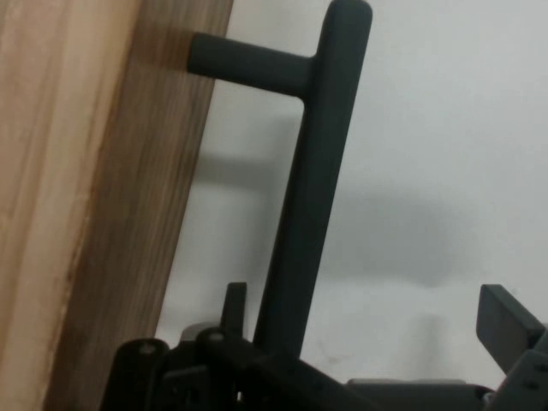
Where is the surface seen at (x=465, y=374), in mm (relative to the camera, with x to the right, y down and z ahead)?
(86, 76, 235)

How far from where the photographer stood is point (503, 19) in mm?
249

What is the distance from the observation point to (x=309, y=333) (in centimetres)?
23.8

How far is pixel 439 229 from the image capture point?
24.1 cm

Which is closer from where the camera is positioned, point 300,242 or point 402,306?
point 300,242

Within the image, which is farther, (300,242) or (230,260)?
(230,260)

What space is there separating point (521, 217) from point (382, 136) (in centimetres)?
7.3

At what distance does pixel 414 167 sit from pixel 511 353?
0.111m

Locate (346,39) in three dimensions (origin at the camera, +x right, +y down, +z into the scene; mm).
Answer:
(21, -49, 153)

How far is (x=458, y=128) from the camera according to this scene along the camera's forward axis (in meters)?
0.245

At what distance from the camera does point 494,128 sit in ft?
0.800

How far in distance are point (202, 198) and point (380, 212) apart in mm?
84

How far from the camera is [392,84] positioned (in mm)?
247

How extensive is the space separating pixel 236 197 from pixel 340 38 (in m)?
0.107

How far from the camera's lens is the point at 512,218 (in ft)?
0.788

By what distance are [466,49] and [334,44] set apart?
0.403ft

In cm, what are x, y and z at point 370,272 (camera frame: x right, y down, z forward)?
(4.4, 3.1, 24.0)

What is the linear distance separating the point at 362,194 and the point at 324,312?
0.188 ft

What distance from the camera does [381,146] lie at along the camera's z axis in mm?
244

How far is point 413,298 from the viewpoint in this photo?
239mm

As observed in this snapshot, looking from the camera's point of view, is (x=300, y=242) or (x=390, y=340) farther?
(x=390, y=340)
